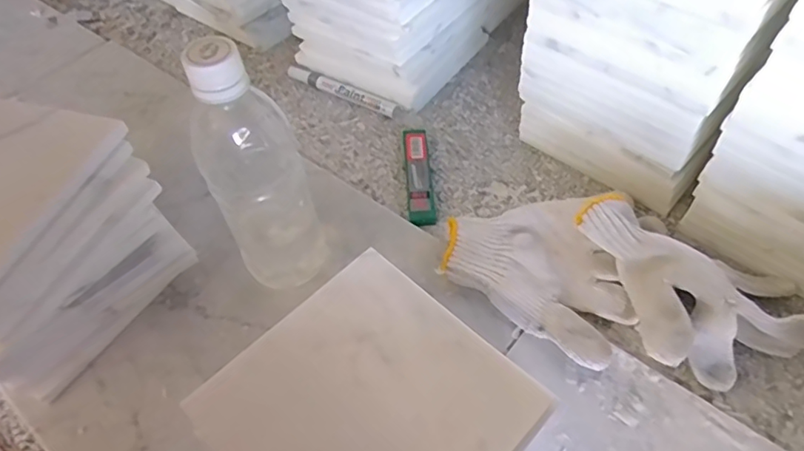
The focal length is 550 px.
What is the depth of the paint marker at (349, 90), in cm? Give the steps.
Edge pixels: (288, 68), (395, 111)
Actual span across the view ≈ 12.5 cm
Span in the image = √((395 − 288)² + (111 − 68)²) = 115 px
Depth = focal length × actual span ÷ span in the image = 550 × 12.5 ÷ 115 = 59.8 cm
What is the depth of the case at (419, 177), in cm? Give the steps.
Edge pixels: (415, 129), (423, 226)
Actual span across the view ≈ 9.1 cm
Span in the image = √((423 − 415)² + (226 − 129)²) = 97 px
Depth = focal length × actual span ÷ span in the image = 550 × 9.1 ÷ 97 = 51.6 cm
